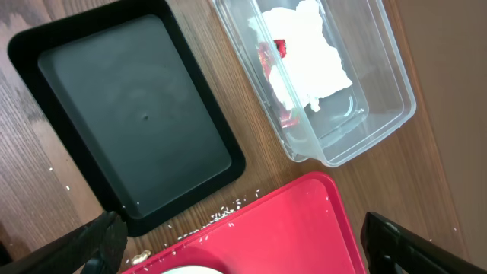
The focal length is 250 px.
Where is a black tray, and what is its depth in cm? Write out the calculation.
Pixel: (130, 114)
Endpoints: (64, 144), (197, 64)
Size in pixels = sqrt((197 - 64)^2 + (144 - 64)^2) = 155 px
Physical size: about 20.3 cm
Depth = focal length * physical size / size in pixels = 250 * 20.3 / 155 = 32.7 cm
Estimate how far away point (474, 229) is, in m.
0.578
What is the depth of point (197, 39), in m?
0.368
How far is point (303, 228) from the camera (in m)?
0.427
